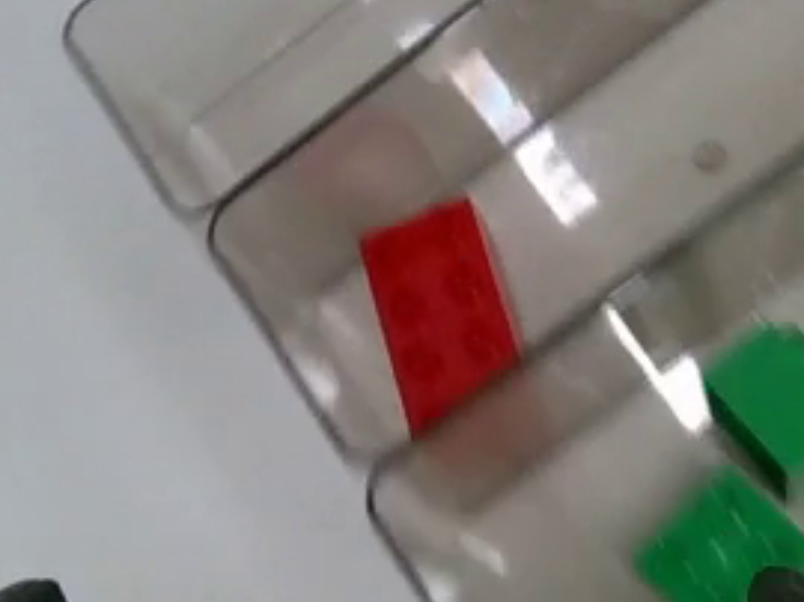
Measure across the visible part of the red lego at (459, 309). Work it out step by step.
Real size ≈ 3.3 cm
Edges: (380, 334), (508, 295)
Size in pixels = √((508 − 380)² + (334 − 295)²) = 134 px
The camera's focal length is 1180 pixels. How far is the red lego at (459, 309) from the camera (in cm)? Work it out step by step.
Depth = focal length × real size ÷ size in pixels = 1180 × 3.3 ÷ 134 = 29.1 cm
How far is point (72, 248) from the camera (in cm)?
35.8
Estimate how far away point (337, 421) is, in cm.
31.4
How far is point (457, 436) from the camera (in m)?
0.251
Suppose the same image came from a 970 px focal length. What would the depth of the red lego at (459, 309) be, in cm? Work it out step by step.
Depth = focal length × real size ÷ size in pixels = 970 × 3.3 ÷ 134 = 23.9 cm
